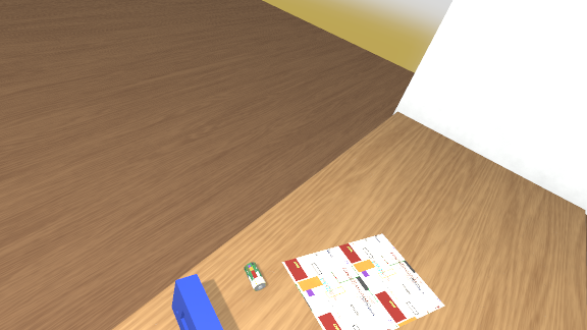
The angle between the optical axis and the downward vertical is 55°.
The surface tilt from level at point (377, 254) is 0°.
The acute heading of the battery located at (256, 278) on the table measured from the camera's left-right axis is 61°.
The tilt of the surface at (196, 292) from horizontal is 0°.
